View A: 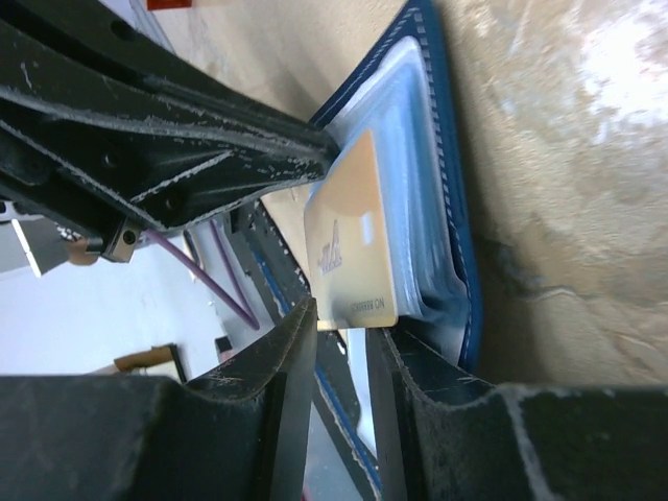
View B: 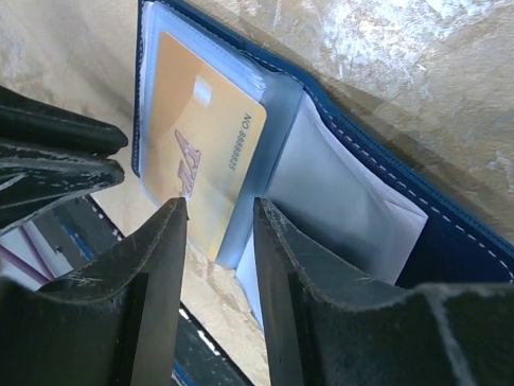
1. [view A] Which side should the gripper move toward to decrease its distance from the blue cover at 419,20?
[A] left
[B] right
[B] right
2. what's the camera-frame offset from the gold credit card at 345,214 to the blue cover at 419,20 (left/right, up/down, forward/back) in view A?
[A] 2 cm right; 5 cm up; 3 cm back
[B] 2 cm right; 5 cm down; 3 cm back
[A] 2 cm right; 5 cm up; 3 cm back
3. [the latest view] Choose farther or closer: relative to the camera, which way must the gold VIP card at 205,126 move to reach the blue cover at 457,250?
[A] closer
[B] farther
[A] closer
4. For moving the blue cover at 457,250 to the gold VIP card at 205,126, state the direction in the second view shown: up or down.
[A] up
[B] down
[A] up
